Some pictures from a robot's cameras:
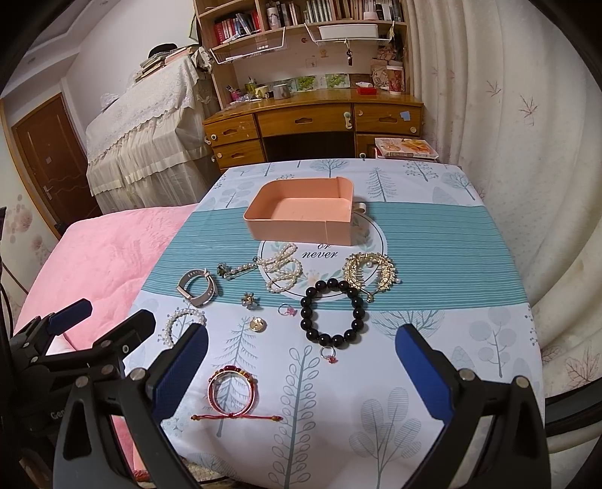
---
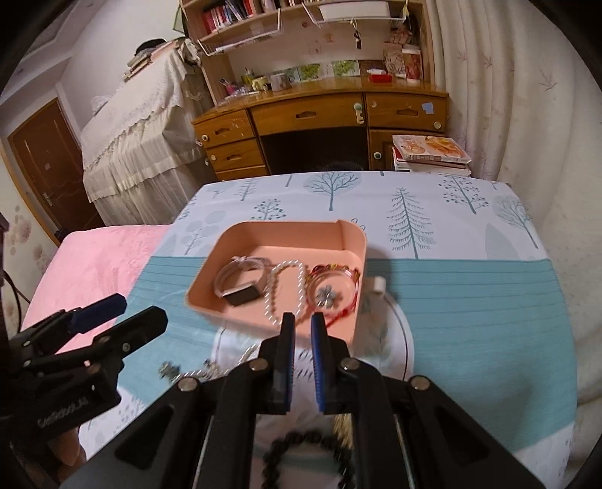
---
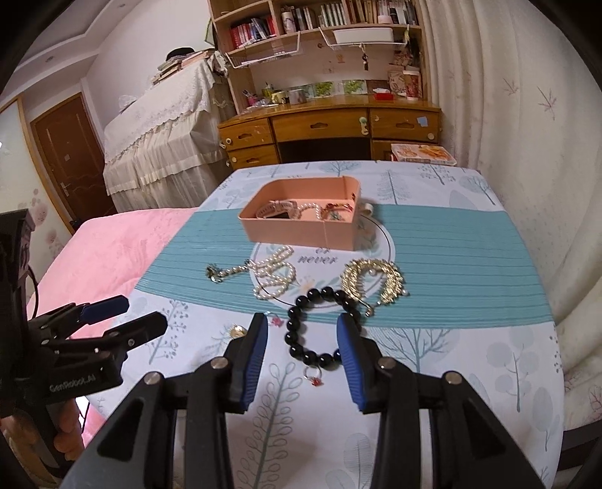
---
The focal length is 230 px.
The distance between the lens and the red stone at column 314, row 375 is 0.200 metres.
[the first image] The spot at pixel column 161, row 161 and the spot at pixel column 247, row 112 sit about 0.667 metres from each other.
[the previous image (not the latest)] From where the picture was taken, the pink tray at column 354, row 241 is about 0.249 metres away.
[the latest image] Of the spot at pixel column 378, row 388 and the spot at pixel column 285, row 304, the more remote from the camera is the spot at pixel column 285, row 304.
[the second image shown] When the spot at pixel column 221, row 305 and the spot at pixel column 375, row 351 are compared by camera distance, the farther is the spot at pixel column 221, row 305.
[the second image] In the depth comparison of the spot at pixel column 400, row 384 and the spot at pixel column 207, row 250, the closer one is the spot at pixel column 400, row 384.
